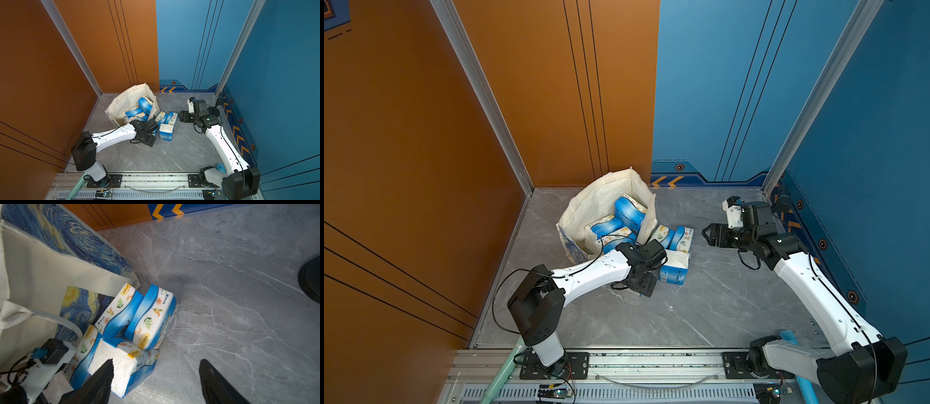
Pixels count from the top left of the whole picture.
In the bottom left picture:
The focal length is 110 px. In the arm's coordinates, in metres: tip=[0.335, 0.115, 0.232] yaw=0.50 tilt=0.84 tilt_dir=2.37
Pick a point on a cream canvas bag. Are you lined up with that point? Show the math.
Cream canvas bag: pixel (34, 273)
Spot straight below the gripper: (184, 350)
Offset right in the picture: about -0.197 m
Offset up in the picture: about 0.112 m
Picture right, in the arm's axes = (cos(yaw), sin(yaw)) = (cos(0.50), sin(0.50)) = (0.878, 0.479)
Picture up, in the arm's axes = (-sin(yaw), cos(yaw)) = (-0.479, 0.878)
Move = offset right * picture right + offset up * picture up = -0.197 * (0.878, 0.479) + 0.112 * (-0.479, 0.878) = (-0.227, 0.004) m
New position = tip + move = (0.335, 0.115) + (-0.227, 0.004) = (0.108, 0.119) m
Length of the move = sqrt((-0.227)^2 + 0.004^2) = 0.227 m
Lined up (within 0.02 m)? 0.227 >= 0.02, so no
